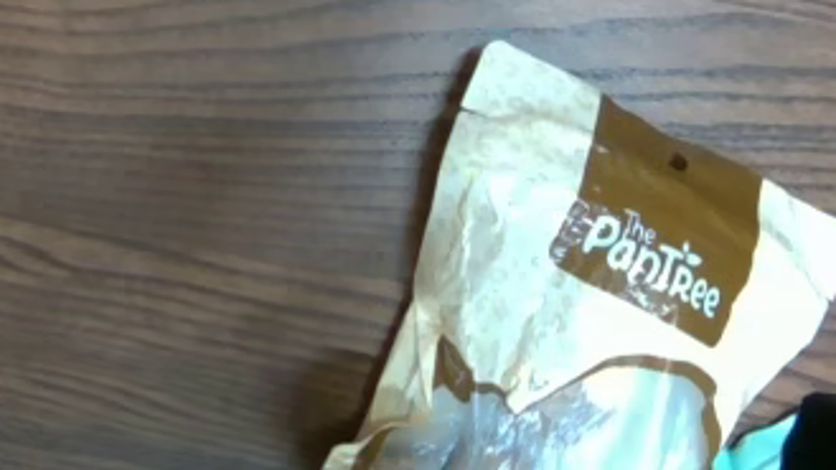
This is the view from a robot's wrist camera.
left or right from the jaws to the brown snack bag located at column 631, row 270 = right
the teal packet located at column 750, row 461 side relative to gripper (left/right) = right
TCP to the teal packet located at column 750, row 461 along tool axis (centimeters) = 14
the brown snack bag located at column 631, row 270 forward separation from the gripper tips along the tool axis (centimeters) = 14
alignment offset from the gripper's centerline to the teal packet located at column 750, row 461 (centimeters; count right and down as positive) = 14, 16
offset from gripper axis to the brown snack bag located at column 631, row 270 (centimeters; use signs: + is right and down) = 8, 8
